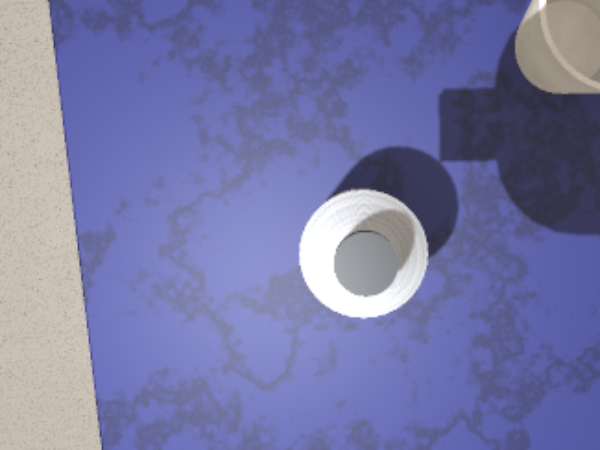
* **the bottle at (362, 253) observed depth:** 33 centimetres.
* **the spot at (56, 390) camera distance:** 115 centimetres.
* **the spot at (510, 87) depth:** 47 centimetres.
* **the spot at (562, 353) depth (from camera):** 47 centimetres.
* **farthest of the spot at (80, 343) and the spot at (239, 266):** The spot at (80, 343).
* **distance from the bottle at (362, 253) to the spot at (412, 319):** 17 centimetres.
